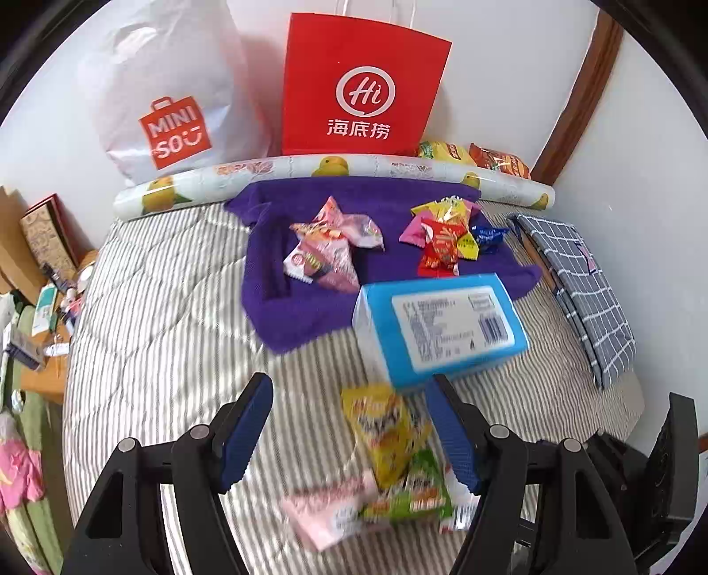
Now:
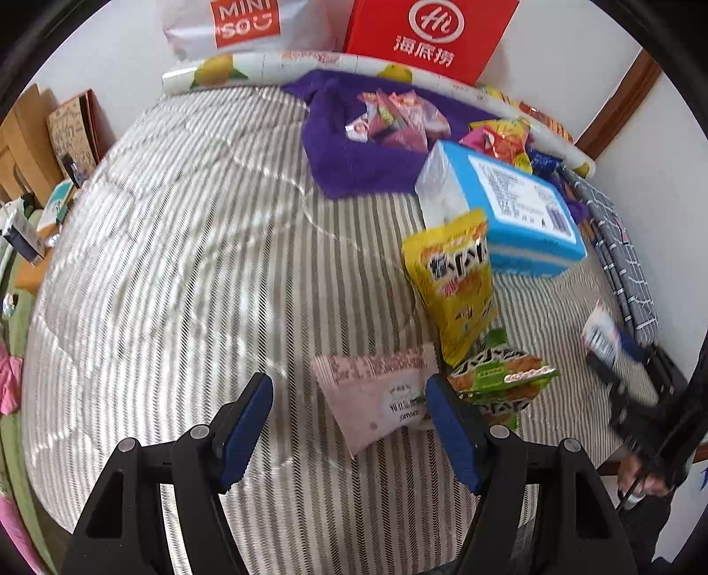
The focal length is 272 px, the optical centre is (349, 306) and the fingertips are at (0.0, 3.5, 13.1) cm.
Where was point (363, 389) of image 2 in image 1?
[316, 517]
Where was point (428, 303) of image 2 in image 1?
[364, 444]
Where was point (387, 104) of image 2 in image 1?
[312, 251]
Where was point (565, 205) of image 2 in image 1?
[505, 294]
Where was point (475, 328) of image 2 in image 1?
[400, 463]
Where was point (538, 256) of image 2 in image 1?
[472, 370]
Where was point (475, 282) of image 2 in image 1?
[393, 436]
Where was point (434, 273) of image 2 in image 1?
[362, 427]
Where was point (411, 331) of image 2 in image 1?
[353, 464]
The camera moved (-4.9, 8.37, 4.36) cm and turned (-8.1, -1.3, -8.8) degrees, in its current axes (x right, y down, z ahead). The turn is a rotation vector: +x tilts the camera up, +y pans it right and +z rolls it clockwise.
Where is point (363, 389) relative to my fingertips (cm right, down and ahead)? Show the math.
Match in image 1: (316, 517)
Lens distortion: too large to triangulate
Depth ≈ 12.8 cm
Right of the camera ≈ 0.7 cm
Down from the camera ≈ 4.1 cm
From the fingertips = (right, down, depth) - fingertips = (0.7, 4.1, 12.8) - (0.0, 3.5, 13.1) = (0.7, 0.6, -0.3) cm
Would the fingertips close on that exact spot? yes
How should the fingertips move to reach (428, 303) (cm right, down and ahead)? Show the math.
Match in image 1: (364, 444)
Lens distortion: too large to triangulate
Depth ≈ 17.0 cm
Right of the camera ≈ 5.1 cm
Down from the camera ≈ -0.2 cm
From the fingertips = (right, down, depth) - fingertips = (5.1, -0.2, 17.0) - (0.0, 3.5, 13.1) = (5.1, -3.7, 3.9) cm
Would the fingertips close on that exact spot? no
